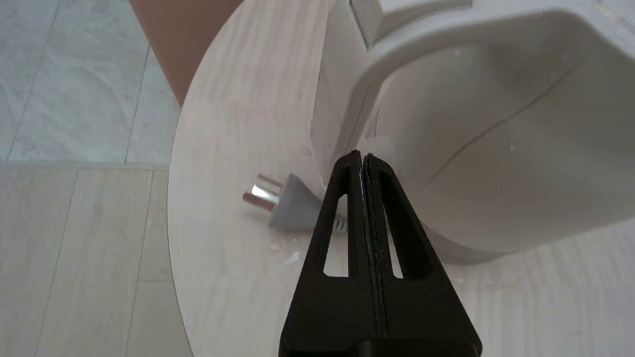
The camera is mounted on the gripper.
front-most of the surface at column 202, row 254, the surface at column 167, row 72 - The surface at column 202, row 254
viewer distance to the surface at column 214, row 234 - 25.5 centimetres
closer one (the surface at column 256, row 253, the surface at column 466, row 202) - The surface at column 466, row 202
